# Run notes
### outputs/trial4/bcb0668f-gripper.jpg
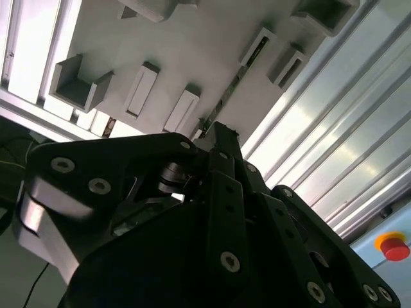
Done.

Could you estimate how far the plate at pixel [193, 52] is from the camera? Depth: 24.4 cm.
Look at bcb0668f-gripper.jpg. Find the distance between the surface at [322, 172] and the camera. Looks like 31.9 cm.
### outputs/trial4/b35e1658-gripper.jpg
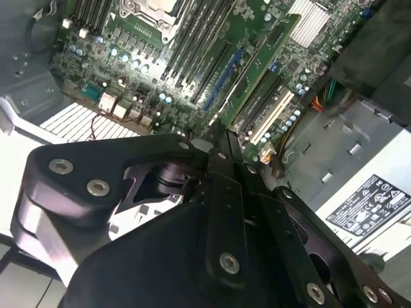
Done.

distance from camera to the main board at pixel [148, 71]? About 33.1 cm from the camera.
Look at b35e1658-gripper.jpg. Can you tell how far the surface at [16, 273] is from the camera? The camera is 135.7 cm from the surface at [16, 273].
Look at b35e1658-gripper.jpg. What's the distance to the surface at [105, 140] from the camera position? That's 9.2 cm.
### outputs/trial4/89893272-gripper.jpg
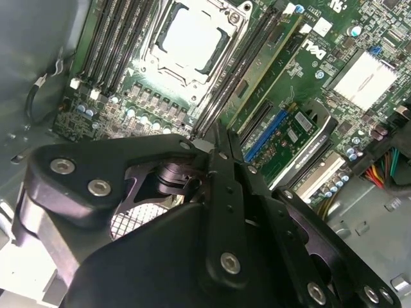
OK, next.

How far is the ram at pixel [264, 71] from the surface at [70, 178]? They're about 19.9 cm apart.
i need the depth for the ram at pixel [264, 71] 22.8 cm.
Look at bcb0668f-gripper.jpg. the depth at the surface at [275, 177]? Close to 32.7 cm.
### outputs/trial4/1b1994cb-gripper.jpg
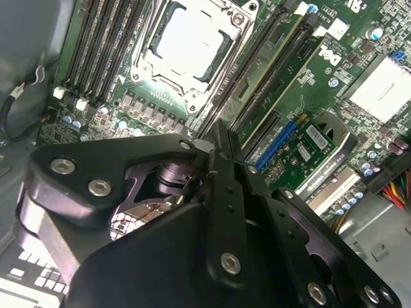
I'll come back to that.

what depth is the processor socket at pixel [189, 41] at Approximately 19.9 cm.
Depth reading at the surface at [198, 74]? Looks like 21.2 cm.
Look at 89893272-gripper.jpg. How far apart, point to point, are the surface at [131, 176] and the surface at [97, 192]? 2.3 cm
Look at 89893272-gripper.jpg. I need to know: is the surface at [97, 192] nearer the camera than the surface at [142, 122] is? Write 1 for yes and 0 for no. 1
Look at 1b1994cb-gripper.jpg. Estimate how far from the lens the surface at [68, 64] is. 21.6 cm.
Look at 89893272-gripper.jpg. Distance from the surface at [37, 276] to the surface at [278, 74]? I get 51.0 cm.
